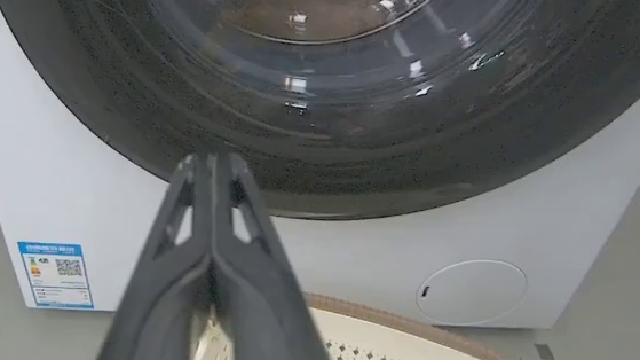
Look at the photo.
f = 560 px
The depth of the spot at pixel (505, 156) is 18.5 in.
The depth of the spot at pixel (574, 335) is 29.5 in.
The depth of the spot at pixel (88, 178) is 19.9 in.
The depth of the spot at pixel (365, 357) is 22.3 in.
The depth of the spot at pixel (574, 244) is 24.2 in.
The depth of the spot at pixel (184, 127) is 17.5 in.
